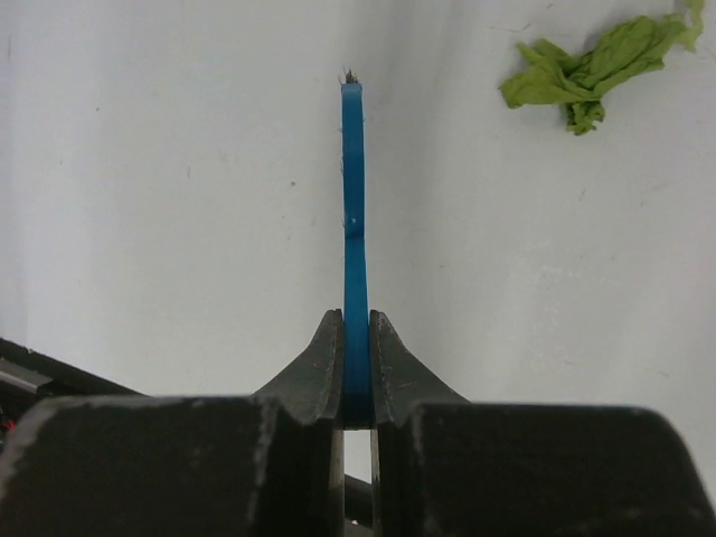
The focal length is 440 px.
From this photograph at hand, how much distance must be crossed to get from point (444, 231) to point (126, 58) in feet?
1.093

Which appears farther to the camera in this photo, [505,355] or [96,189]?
[96,189]

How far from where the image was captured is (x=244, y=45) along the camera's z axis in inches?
14.53

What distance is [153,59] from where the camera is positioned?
39.4 centimetres

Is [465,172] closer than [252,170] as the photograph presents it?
Yes

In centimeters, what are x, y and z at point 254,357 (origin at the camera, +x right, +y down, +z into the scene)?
(-10.2, 8.1, 41.1)

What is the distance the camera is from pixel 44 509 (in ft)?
0.099

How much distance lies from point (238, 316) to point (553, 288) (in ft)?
0.897

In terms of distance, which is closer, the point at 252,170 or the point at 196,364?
the point at 252,170

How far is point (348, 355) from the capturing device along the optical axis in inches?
4.13

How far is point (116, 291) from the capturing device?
44.4 cm

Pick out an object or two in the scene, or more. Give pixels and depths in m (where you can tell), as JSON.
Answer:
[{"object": "pale table", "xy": [168, 168], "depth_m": 0.406}, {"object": "blue brush", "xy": [354, 190]}]

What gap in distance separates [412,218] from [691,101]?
0.205 m

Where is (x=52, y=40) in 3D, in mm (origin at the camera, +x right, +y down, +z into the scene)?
(-303, -225, 421)

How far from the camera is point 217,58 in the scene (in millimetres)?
378

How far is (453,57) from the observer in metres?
0.326

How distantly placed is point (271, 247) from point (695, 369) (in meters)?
0.344

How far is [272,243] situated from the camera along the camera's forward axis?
389 millimetres
